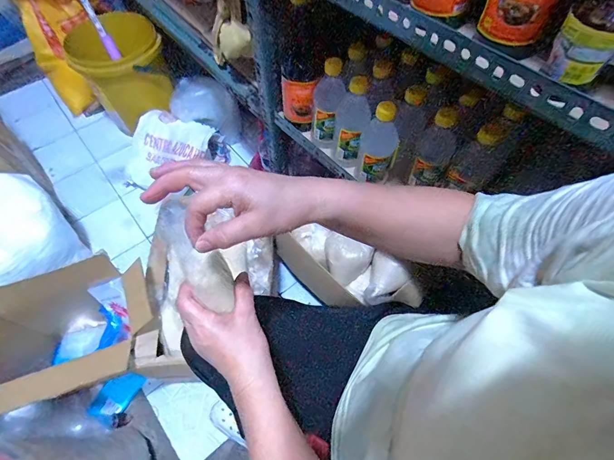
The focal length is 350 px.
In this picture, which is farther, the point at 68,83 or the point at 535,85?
the point at 68,83

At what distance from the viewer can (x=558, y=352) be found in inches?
7.87

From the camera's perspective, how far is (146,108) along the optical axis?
1171 millimetres

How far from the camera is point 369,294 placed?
798 mm

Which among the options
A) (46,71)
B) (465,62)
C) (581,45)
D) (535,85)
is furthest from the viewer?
(46,71)

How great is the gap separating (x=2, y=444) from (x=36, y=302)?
0.341 metres

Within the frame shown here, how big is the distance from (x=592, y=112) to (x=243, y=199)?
30.1 cm

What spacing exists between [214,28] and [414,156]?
566mm

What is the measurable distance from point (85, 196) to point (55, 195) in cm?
11.1

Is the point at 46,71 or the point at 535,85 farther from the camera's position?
the point at 46,71

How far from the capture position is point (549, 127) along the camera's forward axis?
32.8 centimetres

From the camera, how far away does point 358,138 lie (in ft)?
2.044

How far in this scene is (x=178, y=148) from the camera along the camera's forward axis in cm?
108.7

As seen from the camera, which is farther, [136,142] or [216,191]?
[136,142]

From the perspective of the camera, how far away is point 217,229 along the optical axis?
0.988 feet

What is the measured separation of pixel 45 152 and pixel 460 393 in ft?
4.983

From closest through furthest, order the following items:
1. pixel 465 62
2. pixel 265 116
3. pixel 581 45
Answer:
pixel 581 45 < pixel 465 62 < pixel 265 116

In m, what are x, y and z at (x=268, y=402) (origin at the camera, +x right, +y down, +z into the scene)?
(-0.038, 0.168, 0.337)

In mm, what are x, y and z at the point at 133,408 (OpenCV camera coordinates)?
(-411, 423, 817)

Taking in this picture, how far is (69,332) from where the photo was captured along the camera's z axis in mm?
869

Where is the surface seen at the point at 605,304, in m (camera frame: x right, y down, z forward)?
(0.167, 0.041, 0.194)

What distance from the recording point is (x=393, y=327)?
0.468 meters

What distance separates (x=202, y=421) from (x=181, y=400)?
0.236ft
